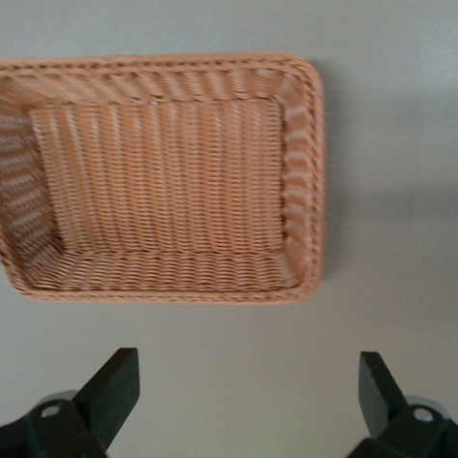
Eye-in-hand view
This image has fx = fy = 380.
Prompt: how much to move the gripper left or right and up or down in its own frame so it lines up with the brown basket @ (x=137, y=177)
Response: 14.3 cm to the left, 9.8 cm up.

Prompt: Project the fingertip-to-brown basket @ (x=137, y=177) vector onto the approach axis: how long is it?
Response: 26.7 cm.

